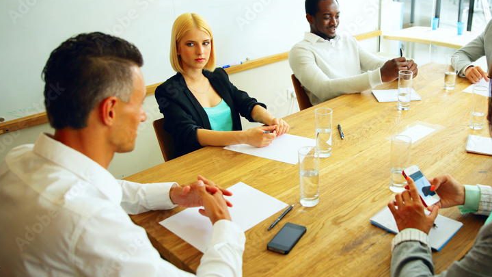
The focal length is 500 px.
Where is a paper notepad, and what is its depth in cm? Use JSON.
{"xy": [239, 213], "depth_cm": 133.4}
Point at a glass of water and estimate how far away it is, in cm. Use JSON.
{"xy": [309, 176], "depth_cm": 135.5}
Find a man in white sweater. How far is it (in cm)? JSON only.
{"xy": [337, 55], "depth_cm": 259.2}
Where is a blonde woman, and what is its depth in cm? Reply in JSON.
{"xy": [207, 96], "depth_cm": 204.2}
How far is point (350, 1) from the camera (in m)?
3.587
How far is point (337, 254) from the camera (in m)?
1.191
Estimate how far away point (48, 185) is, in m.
0.964
